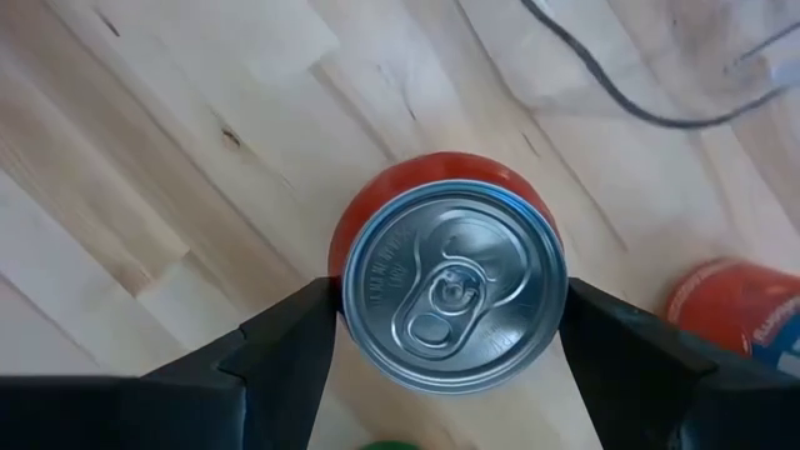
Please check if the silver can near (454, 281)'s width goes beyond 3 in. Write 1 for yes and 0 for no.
0

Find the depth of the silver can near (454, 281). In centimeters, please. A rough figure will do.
approx. 9 cm

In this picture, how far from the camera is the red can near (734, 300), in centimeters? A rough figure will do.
approx. 19 cm

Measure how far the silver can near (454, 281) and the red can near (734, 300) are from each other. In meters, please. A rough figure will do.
approx. 0.17 m

